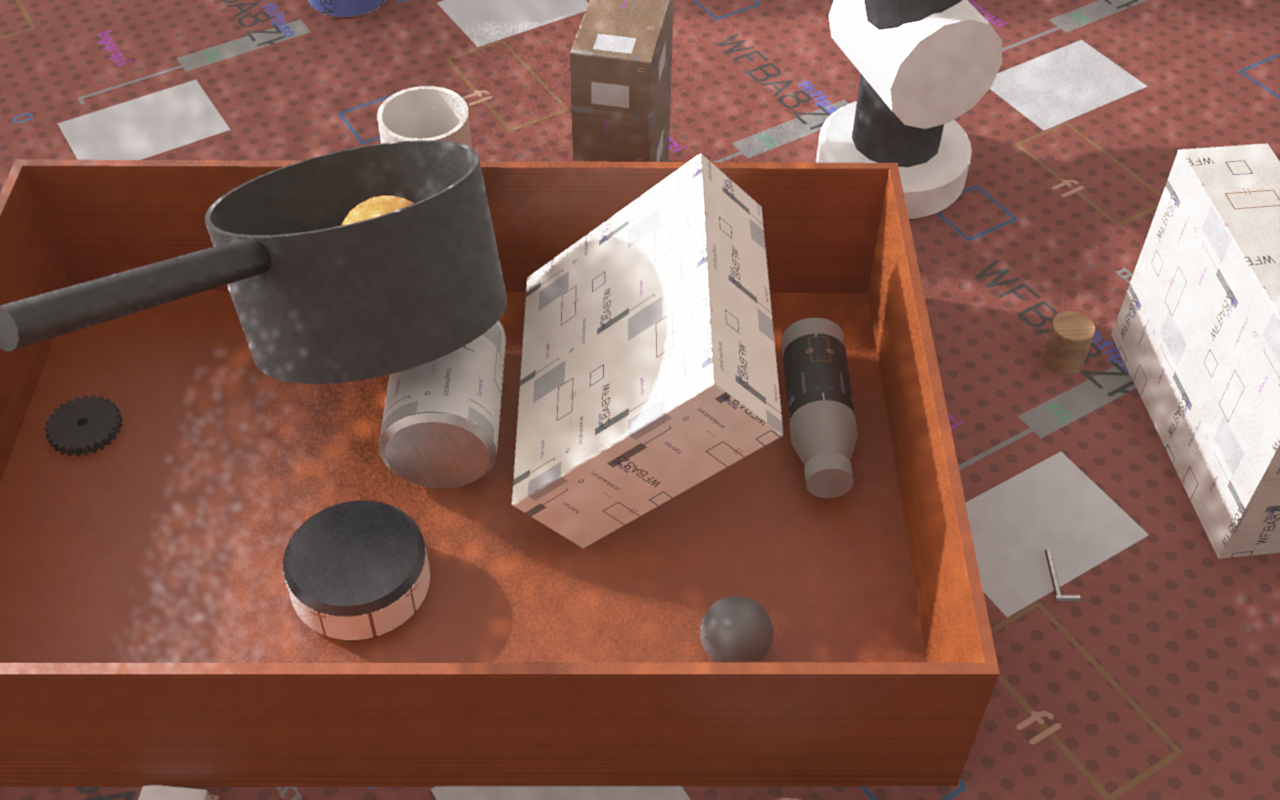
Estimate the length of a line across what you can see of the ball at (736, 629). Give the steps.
Physical span: about 4.1 cm
Edges: (700, 629), (772, 629)
Span in pixels = 772 - 700 = 72 px
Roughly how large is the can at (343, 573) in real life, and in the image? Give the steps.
Physical span: about 8.3 cm
Edges: (287, 587), (426, 553)
Span in pixels = sqrt((426 - 287)^2 + (587 - 553)^2) = 143 px
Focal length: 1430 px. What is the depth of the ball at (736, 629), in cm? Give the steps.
Distance = focal length * physical span / span in pixels = 1430 * 4.1 / 72 = 81.4 cm
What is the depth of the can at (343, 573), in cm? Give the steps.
Distance = focal length * physical span / span in pixels = 1430 * 8.3 / 143 = 83.0 cm
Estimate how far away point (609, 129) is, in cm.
103.1
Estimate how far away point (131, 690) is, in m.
0.715
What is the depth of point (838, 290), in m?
1.056
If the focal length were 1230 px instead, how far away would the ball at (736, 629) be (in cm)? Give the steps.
Distance = focal length * physical span / span in pixels = 1230 * 4.1 / 72 = 70.0 cm
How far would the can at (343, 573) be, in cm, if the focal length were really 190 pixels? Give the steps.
Distance = focal length * physical span / span in pixels = 190 * 8.3 / 143 = 11.0 cm
